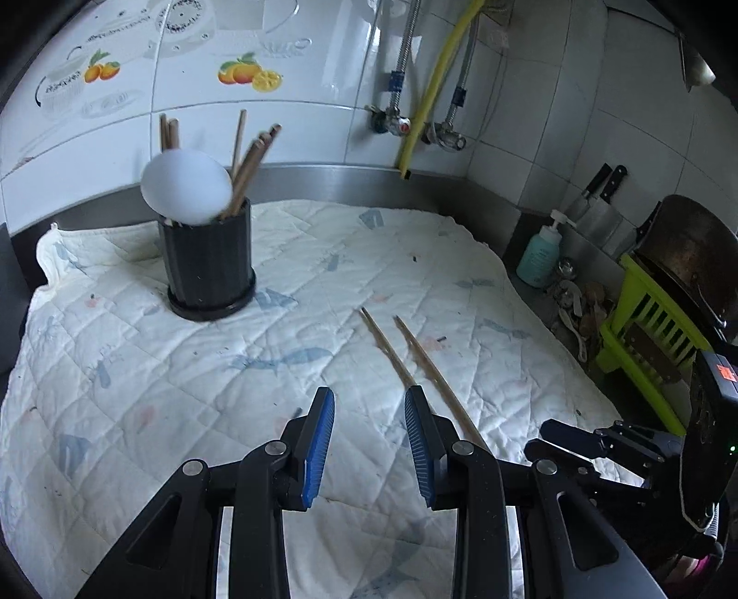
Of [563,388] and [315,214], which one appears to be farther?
[315,214]

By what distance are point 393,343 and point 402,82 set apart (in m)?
0.43

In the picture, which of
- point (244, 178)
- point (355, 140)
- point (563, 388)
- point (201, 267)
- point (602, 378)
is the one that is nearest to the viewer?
point (244, 178)

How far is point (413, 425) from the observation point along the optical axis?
0.10 metres

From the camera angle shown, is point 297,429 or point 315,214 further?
point 315,214

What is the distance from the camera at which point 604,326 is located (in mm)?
344

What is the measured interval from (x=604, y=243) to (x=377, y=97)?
0.64 metres

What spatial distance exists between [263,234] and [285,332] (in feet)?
0.71

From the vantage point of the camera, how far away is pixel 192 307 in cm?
26.7

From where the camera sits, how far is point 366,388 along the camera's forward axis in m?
0.26

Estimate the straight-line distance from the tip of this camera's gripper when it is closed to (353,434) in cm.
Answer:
10.6

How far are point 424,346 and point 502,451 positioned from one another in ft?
0.47

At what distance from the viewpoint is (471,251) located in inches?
19.82

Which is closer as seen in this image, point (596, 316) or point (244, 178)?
point (244, 178)

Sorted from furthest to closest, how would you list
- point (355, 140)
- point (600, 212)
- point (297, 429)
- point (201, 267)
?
point (600, 212) → point (355, 140) → point (201, 267) → point (297, 429)

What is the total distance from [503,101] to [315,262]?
564 mm

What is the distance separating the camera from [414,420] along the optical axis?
0.321 feet

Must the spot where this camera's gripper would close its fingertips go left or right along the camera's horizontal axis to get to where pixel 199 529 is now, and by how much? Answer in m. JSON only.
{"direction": "left", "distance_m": 0.042}

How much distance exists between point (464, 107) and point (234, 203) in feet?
1.82

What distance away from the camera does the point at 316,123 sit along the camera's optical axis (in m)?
0.38

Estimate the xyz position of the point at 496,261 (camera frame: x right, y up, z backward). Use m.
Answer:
(0.235, 0.110, -0.482)

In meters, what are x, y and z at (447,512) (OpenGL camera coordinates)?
(0.060, -0.148, -0.177)

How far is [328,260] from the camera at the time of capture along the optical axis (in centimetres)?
40.6

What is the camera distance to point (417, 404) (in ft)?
0.34

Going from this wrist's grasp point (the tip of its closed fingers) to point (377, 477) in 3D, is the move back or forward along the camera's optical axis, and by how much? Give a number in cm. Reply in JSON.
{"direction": "forward", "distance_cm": 6.3}

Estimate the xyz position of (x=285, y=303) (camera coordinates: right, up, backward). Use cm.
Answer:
(-9.8, 2.0, -32.2)

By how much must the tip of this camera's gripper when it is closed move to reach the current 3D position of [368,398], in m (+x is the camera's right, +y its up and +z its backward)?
(-0.001, -0.035, -0.117)
